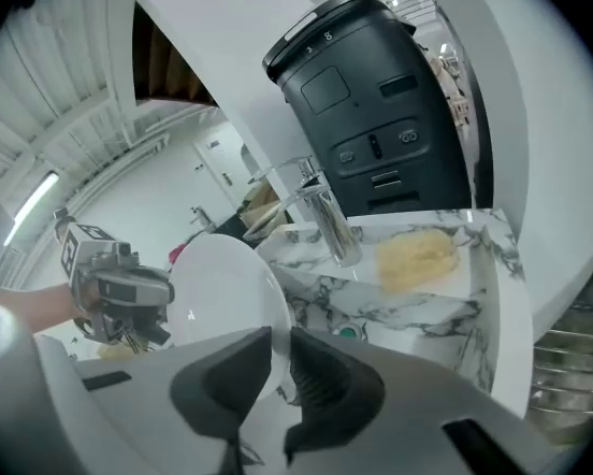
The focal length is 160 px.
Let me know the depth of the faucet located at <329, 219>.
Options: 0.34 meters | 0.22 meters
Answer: 0.22 meters
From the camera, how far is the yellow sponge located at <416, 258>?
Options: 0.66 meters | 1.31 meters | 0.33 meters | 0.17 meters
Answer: 0.17 meters
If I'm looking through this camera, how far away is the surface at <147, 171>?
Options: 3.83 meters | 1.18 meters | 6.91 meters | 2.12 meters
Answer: 2.12 meters
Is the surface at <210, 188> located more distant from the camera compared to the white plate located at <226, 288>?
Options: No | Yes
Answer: Yes
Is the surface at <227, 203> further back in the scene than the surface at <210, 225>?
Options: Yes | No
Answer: Yes
